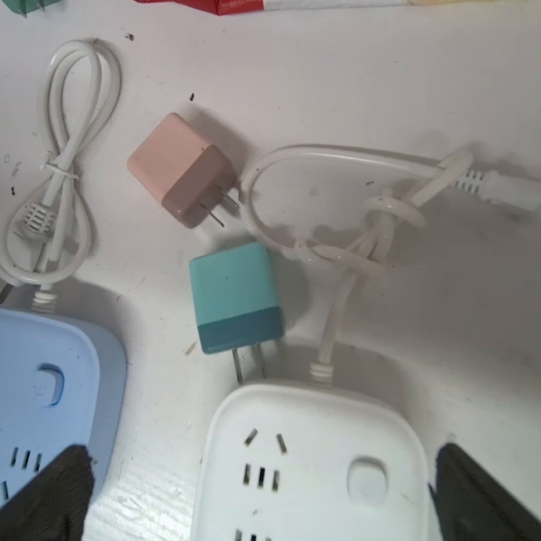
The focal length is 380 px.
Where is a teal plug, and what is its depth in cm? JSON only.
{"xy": [233, 285], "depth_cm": 18.5}
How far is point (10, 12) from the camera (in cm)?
26.6
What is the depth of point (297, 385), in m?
0.175
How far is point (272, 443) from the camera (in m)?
0.168
